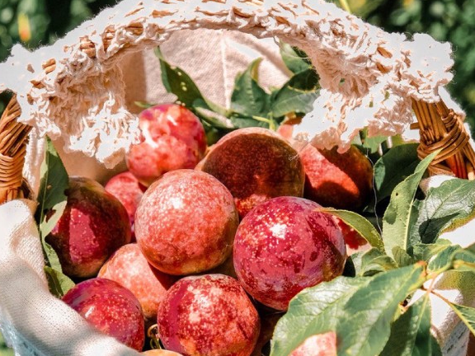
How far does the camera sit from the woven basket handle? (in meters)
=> 0.573
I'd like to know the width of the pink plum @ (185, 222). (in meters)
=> 0.058
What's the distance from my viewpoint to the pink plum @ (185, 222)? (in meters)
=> 0.654
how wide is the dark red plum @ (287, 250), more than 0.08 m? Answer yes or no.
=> no
